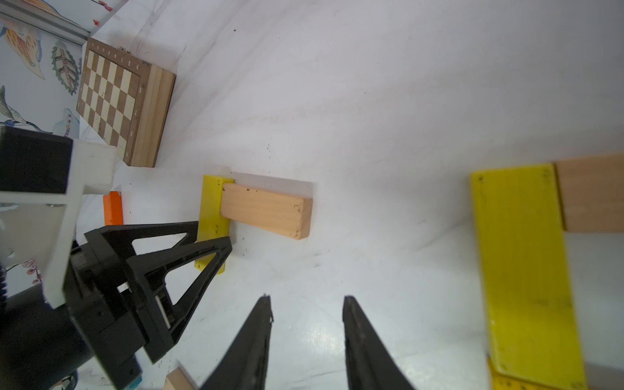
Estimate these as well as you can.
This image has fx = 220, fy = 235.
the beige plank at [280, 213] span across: 3 cm
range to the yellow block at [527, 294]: 10 cm
